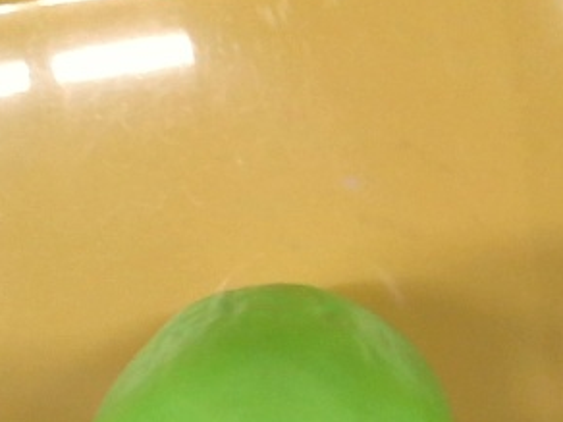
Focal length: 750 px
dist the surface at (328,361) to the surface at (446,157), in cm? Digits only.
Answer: 8.2
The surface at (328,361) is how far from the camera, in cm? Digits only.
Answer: 12.4
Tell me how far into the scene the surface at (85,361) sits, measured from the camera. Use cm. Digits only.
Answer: 20.1
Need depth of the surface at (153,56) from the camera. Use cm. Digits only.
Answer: 19.2
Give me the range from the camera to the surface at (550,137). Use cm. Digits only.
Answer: 18.5
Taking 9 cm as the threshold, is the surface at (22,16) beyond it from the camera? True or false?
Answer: true
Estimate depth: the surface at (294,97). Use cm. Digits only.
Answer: 19.0
